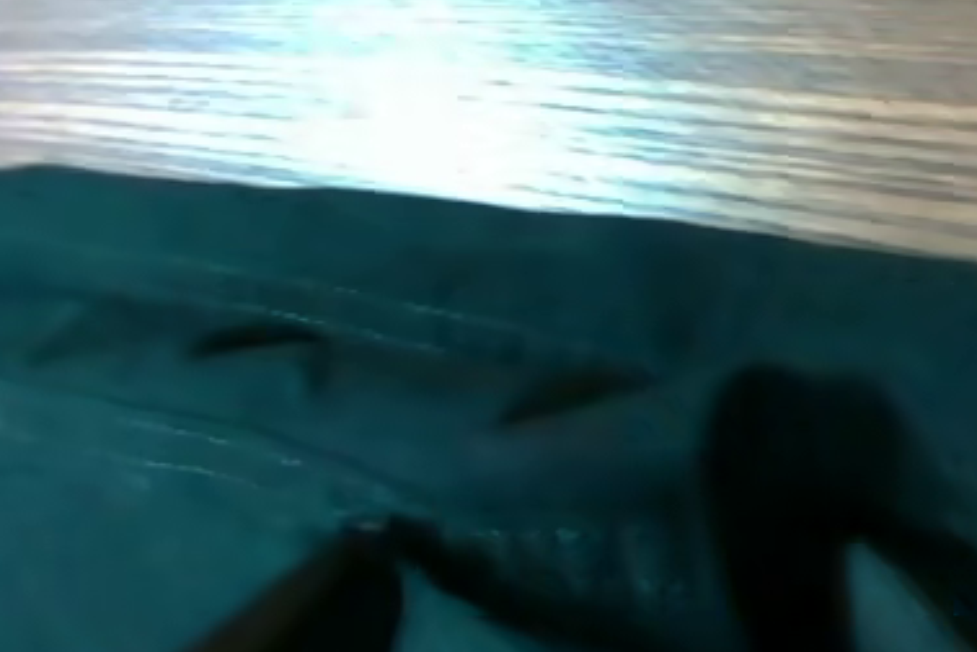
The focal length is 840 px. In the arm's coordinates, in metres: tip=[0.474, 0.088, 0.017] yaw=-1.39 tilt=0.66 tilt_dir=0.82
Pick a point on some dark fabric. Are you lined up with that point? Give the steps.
Dark fabric: at (184, 384)
Going straight down, the gripper lands at: (677, 522)
Error right in the image ≈ -0.102 m
Error up in the image ≈ 0.015 m
Image right, in the arm's axes = (cos(yaw), sin(yaw)) = (cos(-1.39), sin(-1.39)) = (0.180, -0.984)
Image up, in the arm's axes = (-sin(yaw), cos(yaw)) = (0.984, 0.180)
Move = error right * image right + error up * image up = -0.102 * (0.180, -0.984) + 0.015 * (0.984, 0.180) = (-0.004, 0.103) m
Target = tip + move = (0.474, 0.088) + (-0.004, 0.103) = (0.470, 0.191) m
Distance to move = sqrt((-0.004)^2 + 0.103^2) = 0.103 m
Lined up (within 0.02 m)? 0.103 >= 0.02, so no
